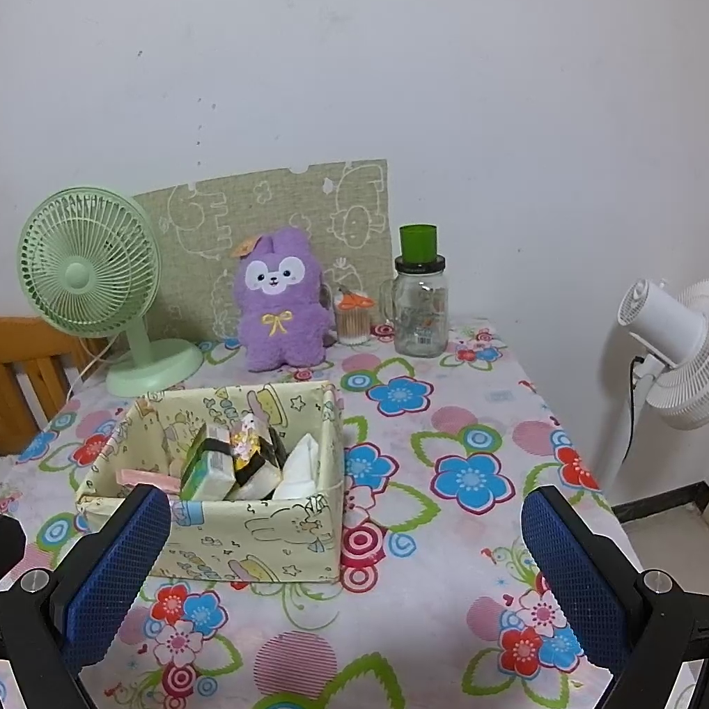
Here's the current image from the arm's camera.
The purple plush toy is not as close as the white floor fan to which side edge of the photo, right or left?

right

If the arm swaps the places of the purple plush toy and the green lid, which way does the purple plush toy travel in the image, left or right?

right

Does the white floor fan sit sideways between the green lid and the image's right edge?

yes

